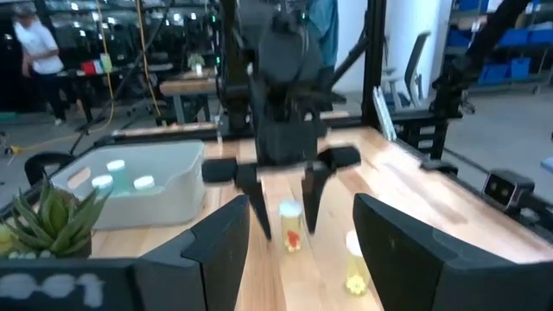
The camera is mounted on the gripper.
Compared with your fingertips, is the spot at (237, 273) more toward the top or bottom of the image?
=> Bottom
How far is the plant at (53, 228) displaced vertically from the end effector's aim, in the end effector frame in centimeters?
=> Down: 10.5 centimeters
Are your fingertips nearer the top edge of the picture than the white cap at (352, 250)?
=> Yes
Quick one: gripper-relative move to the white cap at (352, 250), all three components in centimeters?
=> Right: 6.2 centimeters, down: 12.4 centimeters and forward: 13.1 centimeters
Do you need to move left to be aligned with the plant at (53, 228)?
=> Yes
